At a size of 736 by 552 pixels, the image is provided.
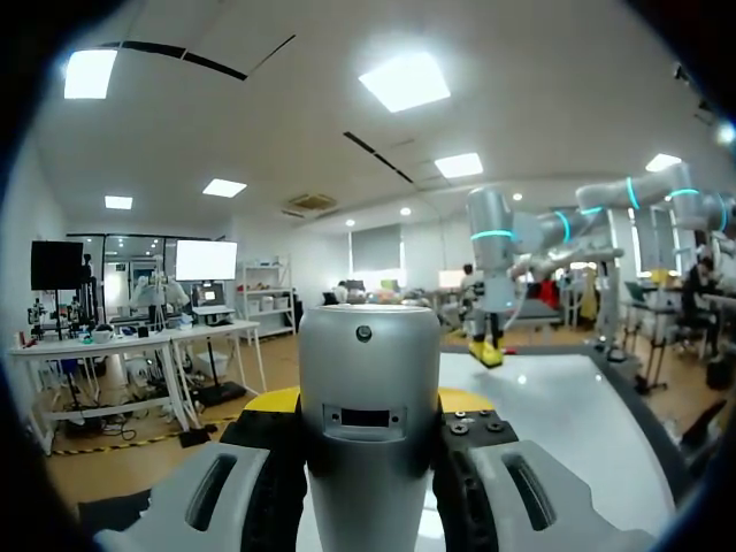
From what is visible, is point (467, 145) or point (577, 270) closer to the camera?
point (467, 145)

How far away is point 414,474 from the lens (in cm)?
6.9

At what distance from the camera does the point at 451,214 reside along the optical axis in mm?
4916

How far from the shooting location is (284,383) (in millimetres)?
2335

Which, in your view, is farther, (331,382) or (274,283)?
(274,283)

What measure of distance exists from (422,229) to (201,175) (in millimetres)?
4385

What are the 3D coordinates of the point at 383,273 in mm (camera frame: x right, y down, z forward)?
(218, -261, 5566)

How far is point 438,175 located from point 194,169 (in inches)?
139.71

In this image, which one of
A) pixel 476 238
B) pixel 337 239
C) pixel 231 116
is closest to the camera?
pixel 476 238

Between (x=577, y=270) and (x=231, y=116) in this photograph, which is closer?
(x=231, y=116)

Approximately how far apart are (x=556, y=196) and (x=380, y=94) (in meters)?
3.856

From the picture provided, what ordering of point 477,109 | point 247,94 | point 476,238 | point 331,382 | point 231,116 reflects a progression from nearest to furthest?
1. point 331,382
2. point 476,238
3. point 247,94
4. point 231,116
5. point 477,109

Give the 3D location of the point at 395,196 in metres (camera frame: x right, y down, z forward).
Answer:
(0.386, -1.626, 4.262)

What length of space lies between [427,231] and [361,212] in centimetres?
149.8

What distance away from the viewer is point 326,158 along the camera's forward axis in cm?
276.7

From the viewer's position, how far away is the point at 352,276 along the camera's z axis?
6.062 m

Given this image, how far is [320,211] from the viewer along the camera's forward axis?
485.2 cm

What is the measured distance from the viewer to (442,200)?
4.222 m

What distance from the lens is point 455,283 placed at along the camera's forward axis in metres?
4.460

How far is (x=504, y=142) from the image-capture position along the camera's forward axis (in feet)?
7.504

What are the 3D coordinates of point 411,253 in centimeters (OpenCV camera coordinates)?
(81.8, -68.2, 530.1)

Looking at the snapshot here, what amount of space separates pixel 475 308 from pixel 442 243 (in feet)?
15.523

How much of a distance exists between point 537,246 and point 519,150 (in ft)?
9.583
